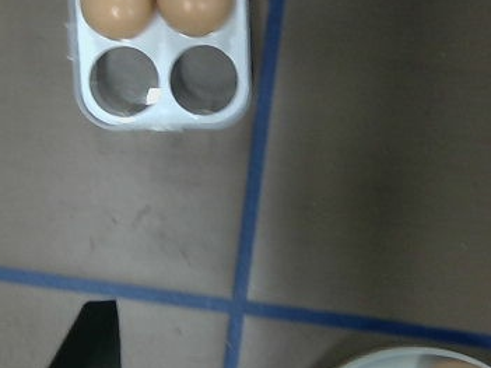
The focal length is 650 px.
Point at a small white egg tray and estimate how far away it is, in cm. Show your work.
Location: (164, 44)
Edge pixels: (70, 41), (248, 36)
Span in the image = √((248 − 70)² + (41 − 36)²) = 178 px
Physical span ≈ 10.2 cm
Depth = focal length × physical span ÷ span in the image = 650 × 10.2 ÷ 178 = 37.2 cm
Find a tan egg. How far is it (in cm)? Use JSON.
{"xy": [116, 0], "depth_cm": 34.3}
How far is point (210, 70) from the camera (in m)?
0.398
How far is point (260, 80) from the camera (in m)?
0.406
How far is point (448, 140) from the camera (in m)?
0.409
